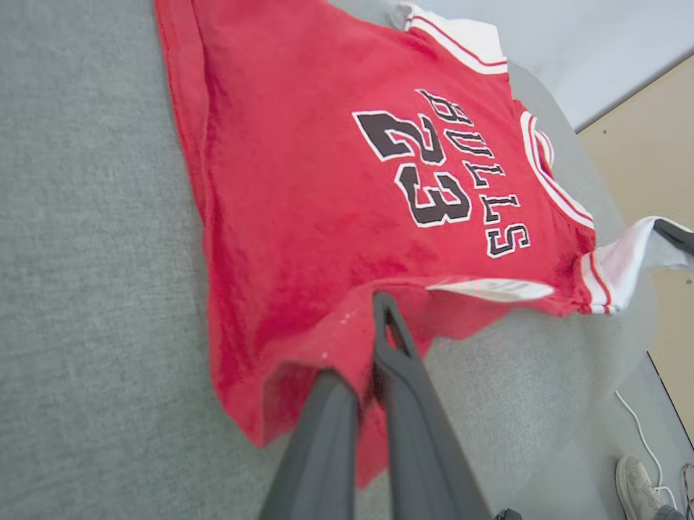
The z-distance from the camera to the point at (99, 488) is 112 millimetres.
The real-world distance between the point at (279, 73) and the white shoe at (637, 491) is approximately 1481 millimetres.
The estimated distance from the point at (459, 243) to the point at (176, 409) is 188 millimetres.
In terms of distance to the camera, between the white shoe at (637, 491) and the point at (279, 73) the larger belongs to the white shoe at (637, 491).
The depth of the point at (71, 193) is 137 millimetres.
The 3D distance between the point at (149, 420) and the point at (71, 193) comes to 91 millimetres.
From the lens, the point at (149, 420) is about 125 millimetres away.
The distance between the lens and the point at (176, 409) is 130 millimetres.
